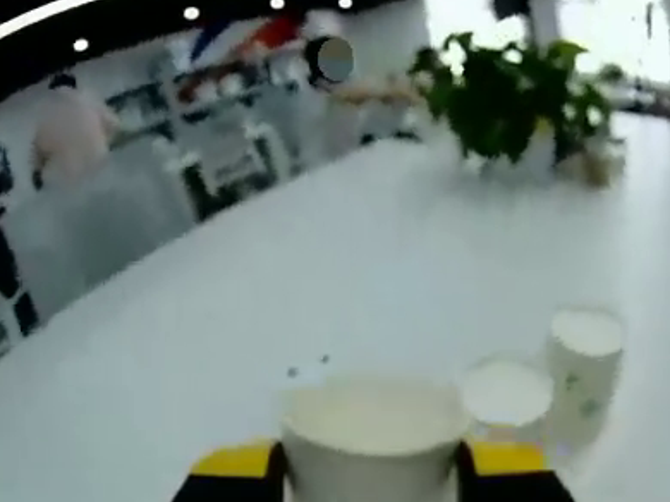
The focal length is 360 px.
Prompt: How far away from the viewer does point x=241, y=179 sit?
[1] 269.7 centimeters [2] 58.1 centimeters [3] 581.0 centimeters [4] 125.2 centimeters
Response: [1]

Prompt: What depth would a depth sensor at the camera report for point x=248, y=346?
[1] 8.8 centimeters [2] 18.4 centimeters [3] 81.7 centimeters [4] 38.8 centimeters
Response: [4]

Prompt: Need to know the nearer one: point x=583, y=416 or point x=225, y=109.
[1] point x=225, y=109 [2] point x=583, y=416
Response: [2]

Prompt: Find the distance between point x=138, y=189 and the camera.
[1] 45.8 centimeters [2] 204.0 centimeters [3] 75.3 centimeters [4] 124.0 centimeters
Response: [3]

